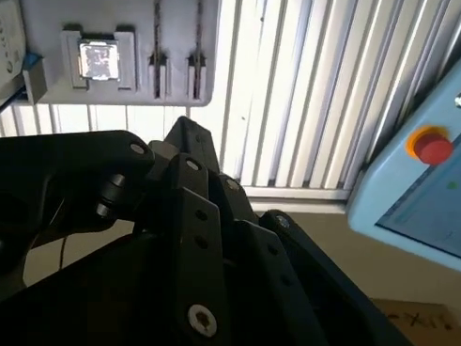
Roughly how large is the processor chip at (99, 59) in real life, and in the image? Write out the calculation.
True size: about 3.5 cm
Edges: (99, 40), (99, 80)
Apparent size = 80 - 40 = 40 px
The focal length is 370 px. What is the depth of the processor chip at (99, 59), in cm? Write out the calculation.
Distance from the camera = focal length * true size / apparent size = 370 * 3.5 / 40 = 32.4 cm
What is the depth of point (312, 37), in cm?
34.0
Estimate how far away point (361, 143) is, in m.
0.396
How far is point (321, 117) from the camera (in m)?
0.381
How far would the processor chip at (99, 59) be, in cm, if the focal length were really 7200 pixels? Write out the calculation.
Distance from the camera = focal length * true size / apparent size = 7200 * 3.5 / 40 = 630.0 cm
